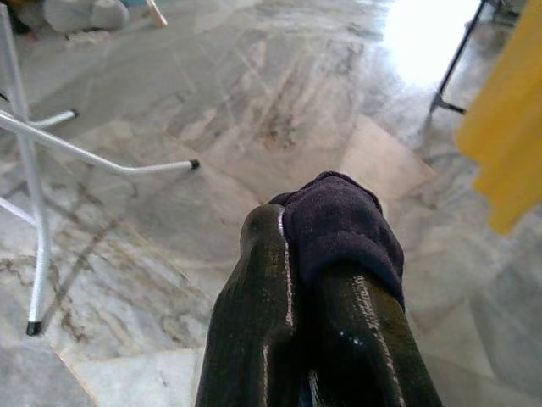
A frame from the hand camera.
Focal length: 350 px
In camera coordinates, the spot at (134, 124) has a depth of 117.6 cm.
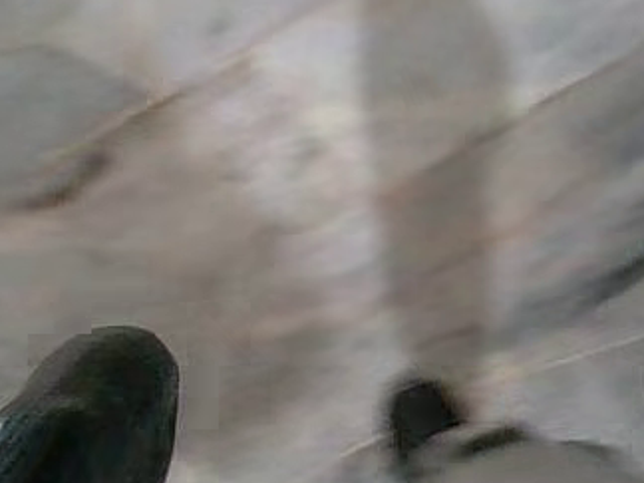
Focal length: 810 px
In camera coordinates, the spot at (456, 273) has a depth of 59.4 cm.
